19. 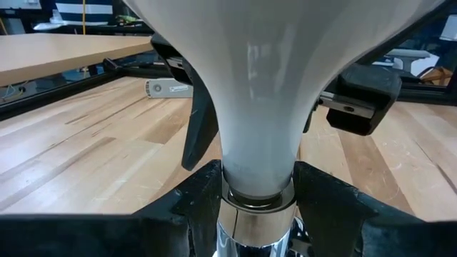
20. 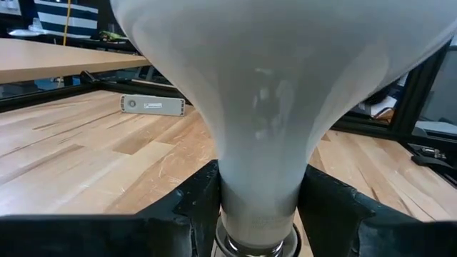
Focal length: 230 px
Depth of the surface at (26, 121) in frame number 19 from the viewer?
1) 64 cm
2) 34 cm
2) 34 cm

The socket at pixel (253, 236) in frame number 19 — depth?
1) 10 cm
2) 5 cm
1) 10 cm

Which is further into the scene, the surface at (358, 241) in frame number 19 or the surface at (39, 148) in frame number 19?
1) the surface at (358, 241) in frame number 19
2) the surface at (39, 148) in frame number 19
2) the surface at (39, 148) in frame number 19

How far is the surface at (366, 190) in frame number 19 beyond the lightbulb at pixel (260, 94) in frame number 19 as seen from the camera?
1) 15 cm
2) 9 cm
1) 15 cm

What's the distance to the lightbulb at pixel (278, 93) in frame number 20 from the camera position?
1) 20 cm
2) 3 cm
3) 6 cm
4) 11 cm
3) 6 cm

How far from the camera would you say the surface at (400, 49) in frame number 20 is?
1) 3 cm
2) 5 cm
2) 5 cm

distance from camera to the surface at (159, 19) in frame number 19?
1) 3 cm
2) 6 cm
2) 6 cm

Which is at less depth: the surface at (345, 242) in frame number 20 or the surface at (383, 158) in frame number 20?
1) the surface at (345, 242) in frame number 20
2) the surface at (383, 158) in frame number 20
1) the surface at (345, 242) in frame number 20

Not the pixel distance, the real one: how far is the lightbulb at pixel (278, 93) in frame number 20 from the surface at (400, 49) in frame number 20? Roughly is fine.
3 cm

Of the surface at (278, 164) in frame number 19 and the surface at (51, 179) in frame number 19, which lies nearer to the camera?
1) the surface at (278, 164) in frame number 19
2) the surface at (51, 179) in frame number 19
1) the surface at (278, 164) in frame number 19

